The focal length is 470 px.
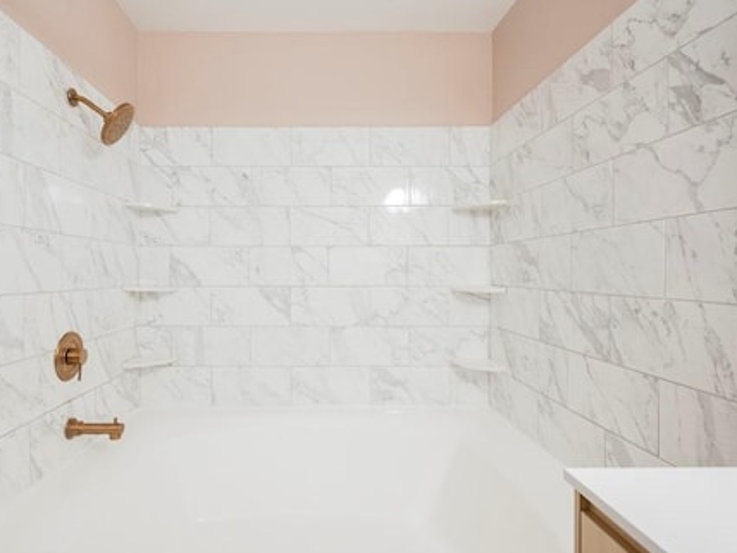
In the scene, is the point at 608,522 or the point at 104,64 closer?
the point at 608,522

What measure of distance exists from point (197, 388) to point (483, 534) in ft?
4.32

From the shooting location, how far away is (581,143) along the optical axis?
153 cm

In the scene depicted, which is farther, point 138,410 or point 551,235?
point 138,410

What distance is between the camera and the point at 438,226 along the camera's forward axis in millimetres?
2245

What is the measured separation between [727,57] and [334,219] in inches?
57.7

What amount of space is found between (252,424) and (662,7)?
1.92m

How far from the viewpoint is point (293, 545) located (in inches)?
68.7

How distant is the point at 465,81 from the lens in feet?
7.46

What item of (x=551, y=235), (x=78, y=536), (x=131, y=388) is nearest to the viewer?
(x=78, y=536)

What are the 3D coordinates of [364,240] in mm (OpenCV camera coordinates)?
(-33, -168, 2203)

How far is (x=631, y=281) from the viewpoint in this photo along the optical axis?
4.28 ft

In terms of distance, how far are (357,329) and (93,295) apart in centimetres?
112

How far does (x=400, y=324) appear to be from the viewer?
2.23 metres

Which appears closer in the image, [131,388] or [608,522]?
[608,522]

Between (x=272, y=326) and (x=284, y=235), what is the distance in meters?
0.43

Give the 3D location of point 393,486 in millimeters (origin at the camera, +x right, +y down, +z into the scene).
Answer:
(88, 855, 1966)

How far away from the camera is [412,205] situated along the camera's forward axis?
2232 millimetres

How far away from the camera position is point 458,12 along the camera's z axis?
211cm

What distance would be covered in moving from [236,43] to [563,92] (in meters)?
1.44

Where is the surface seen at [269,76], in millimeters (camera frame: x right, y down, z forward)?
(-473, -933, 2167)

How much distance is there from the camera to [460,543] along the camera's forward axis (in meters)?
1.68

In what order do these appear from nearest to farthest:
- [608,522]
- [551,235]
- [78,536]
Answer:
[608,522] < [78,536] < [551,235]
